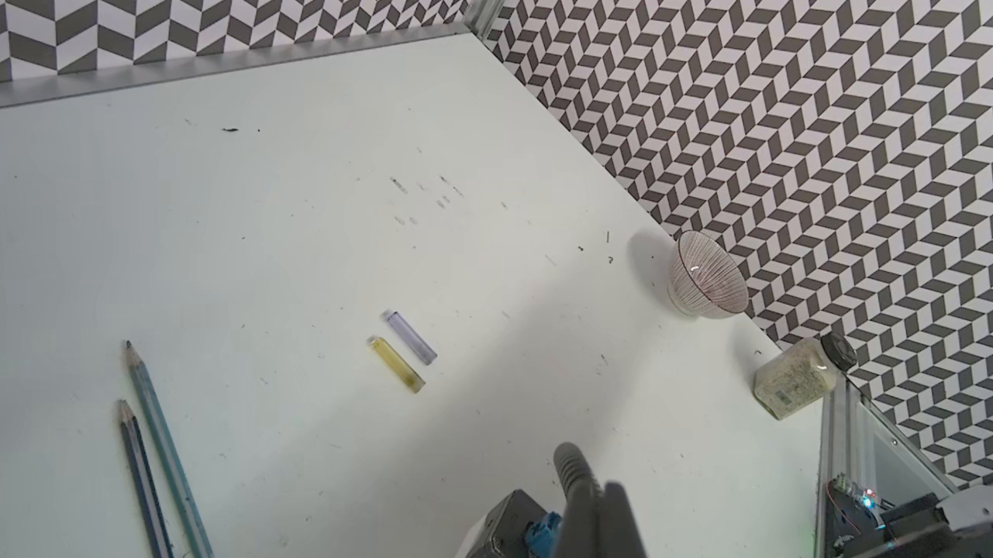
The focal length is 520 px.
Question: Which object, the teal pencil at (194,527) or the small jar at (798,378), has more distance to the camera?
[A] the small jar [B] the teal pencil
Answer: [A]

Question: Work out how long the small jar at (798,378) is.
[A] 17.1 cm [B] 11.9 cm
Answer: [B]

Question: What is the true 3D distance from the small jar at (798,378) to the teal pencil at (194,527)?
[A] 85.9 cm [B] 36.6 cm [C] 56.1 cm [D] 131.6 cm
Answer: [C]

